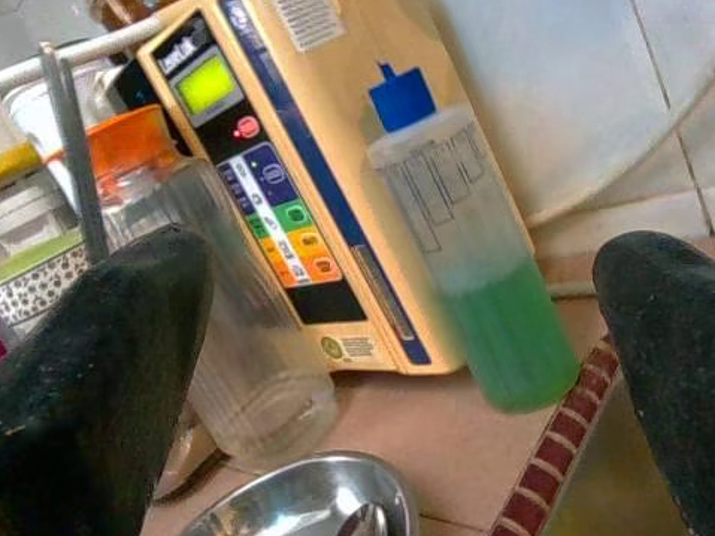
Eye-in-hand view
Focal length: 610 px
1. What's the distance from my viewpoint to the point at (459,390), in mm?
approximately 402 mm
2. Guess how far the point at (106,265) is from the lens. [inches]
approximately 3.1 in
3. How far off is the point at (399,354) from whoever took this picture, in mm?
approximately 399 mm
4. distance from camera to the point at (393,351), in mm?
approximately 401 mm
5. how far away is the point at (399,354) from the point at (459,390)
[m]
approximately 0.047 m
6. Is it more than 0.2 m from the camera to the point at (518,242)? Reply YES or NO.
YES
